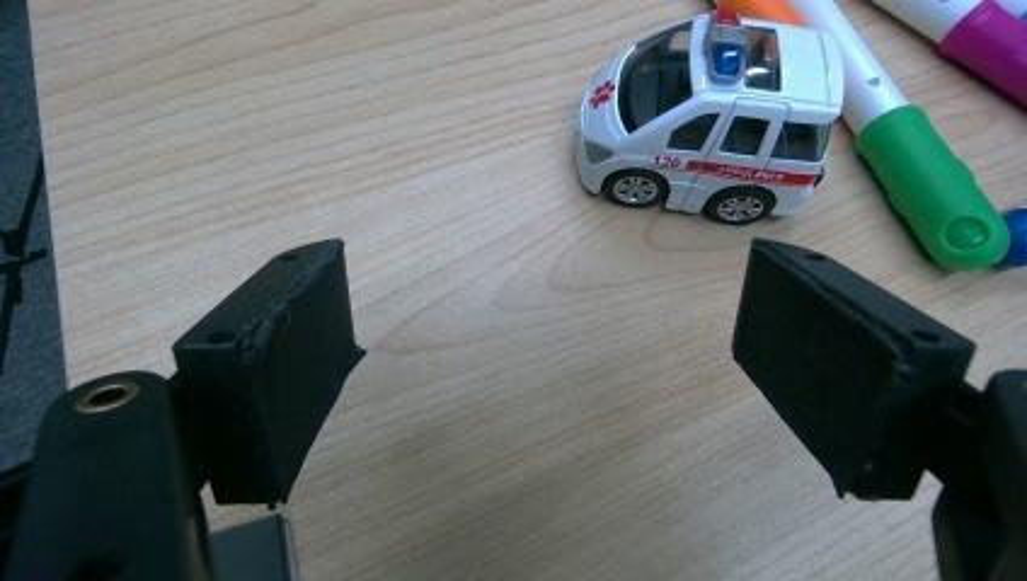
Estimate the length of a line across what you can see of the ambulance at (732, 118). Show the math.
Real span: about 6.1 cm
Edge pixels: (588, 87), (827, 140)
Span in pixels = sqrt((827 - 588)^2 + (140 - 87)^2) = 245 px
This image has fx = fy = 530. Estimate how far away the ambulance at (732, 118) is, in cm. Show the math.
Depth = focal length * real span / span in pixels = 530 * 6.1 / 245 = 13.2 cm
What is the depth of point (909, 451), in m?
0.071
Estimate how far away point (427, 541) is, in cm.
11.3
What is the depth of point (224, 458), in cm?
7.0
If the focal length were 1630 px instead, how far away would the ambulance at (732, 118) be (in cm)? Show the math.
Depth = focal length * real span / span in pixels = 1630 * 6.1 / 245 = 40.6 cm
